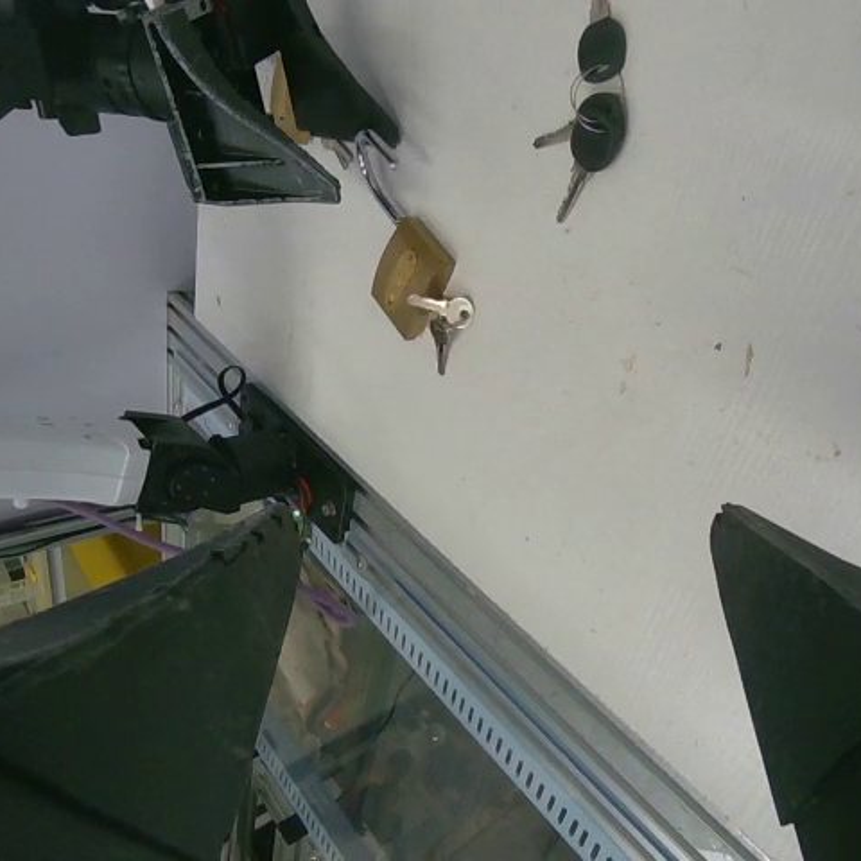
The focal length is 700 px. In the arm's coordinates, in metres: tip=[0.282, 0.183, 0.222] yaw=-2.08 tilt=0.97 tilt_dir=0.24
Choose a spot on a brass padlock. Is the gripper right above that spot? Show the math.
Brass padlock: pixel (417, 268)
Going straight down, the gripper lands at: (855, 398)
Error right in the picture ~ -0.275 m
Error up in the picture ~ 0.052 m
Picture right, in the arm's axes = (cos(yaw), sin(yaw)) = (cos(-2.08), sin(-2.08)) = (-0.487, -0.873)
Picture up, in the arm's axes = (-sin(yaw), cos(yaw)) = (0.873, -0.487)
Move = error right * picture right + error up * picture up = -0.275 * (-0.487, -0.873) + 0.052 * (0.873, -0.487) = (0.179, 0.215) m
Target = tip + move = (0.282, 0.183) + (0.179, 0.215) = (0.461, 0.398) m
Distance to move = sqrt(0.179**2 + 0.215**2) = 0.280 m
Lined up (within 0.02 m)? 0.280 >= 0.02, so no
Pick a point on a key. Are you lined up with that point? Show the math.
Key: pixel (601, 126)
Going straight down, the gripper lands at: (855, 398)
Error right in the picture ~ -0.128 m
Error up in the picture ~ 0.121 m
Picture right, in the arm's axes = (cos(yaw), sin(yaw)) = (cos(-2.08), sin(-2.08)) = (-0.487, -0.873)
Picture up, in the arm's axes = (-sin(yaw), cos(yaw)) = (0.873, -0.487)
Move = error right * picture right + error up * picture up = -0.128 * (-0.487, -0.873) + 0.121 * (0.873, -0.487) = (0.168, 0.053) m
Target = tip + move = (0.282, 0.183) + (0.168, 0.053) = (0.450, 0.236) m
Distance to move = sqrt(0.168**2 + 0.053**2) = 0.176 m
Lined up (within 0.02 m)? 0.176 >= 0.02, so no
